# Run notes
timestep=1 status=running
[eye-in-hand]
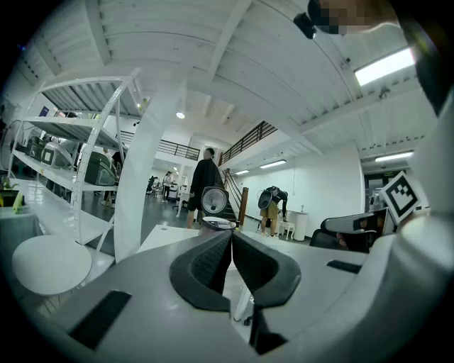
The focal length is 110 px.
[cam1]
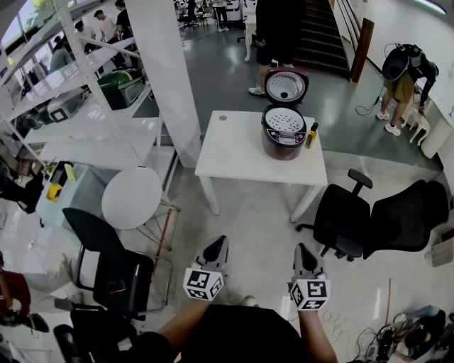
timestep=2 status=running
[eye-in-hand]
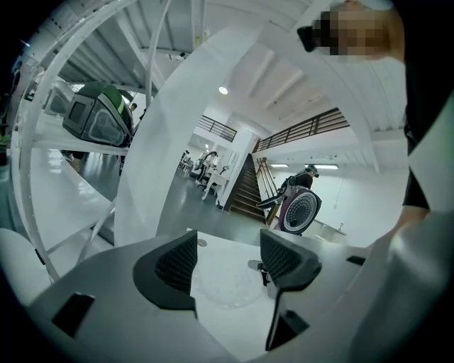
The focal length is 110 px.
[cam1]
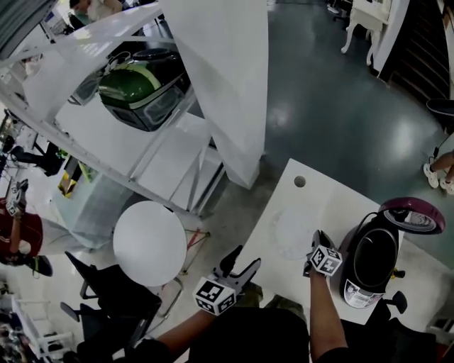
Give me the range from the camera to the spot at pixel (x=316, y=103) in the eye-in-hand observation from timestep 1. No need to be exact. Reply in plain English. The camera is 4 feet from the spot at pixel (x=316, y=103) in the eye-in-hand observation from timestep 1.
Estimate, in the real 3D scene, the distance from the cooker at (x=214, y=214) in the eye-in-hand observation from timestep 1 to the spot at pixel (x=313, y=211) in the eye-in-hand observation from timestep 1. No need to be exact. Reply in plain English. I'd say 9 feet.
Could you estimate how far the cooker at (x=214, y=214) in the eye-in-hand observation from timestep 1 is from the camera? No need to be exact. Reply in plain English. Its depth is about 3 feet.
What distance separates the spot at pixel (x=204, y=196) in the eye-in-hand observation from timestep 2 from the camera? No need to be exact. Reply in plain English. Its depth is about 9 feet.
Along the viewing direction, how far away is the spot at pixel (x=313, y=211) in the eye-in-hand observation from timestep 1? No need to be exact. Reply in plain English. It's 8 feet away.
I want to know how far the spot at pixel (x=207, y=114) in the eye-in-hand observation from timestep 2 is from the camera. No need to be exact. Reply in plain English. It's about 18 feet away.
